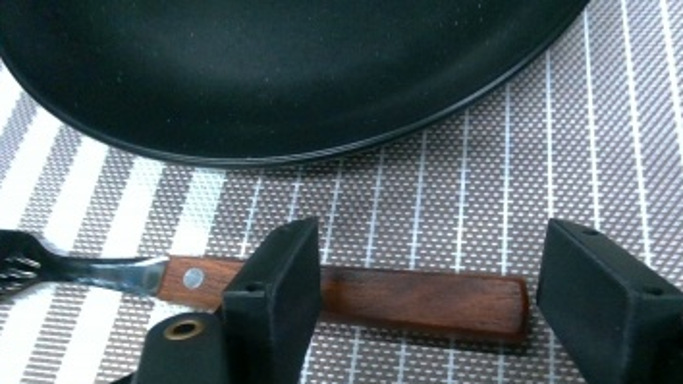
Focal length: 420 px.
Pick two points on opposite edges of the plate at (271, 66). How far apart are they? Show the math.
Real size ≈ 13.5 cm
Edge pixels: (18, 82), (500, 82)
Apparent size = 500 - 18 = 482 px
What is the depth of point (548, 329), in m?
0.110
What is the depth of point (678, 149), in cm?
12.3
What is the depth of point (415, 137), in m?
0.133
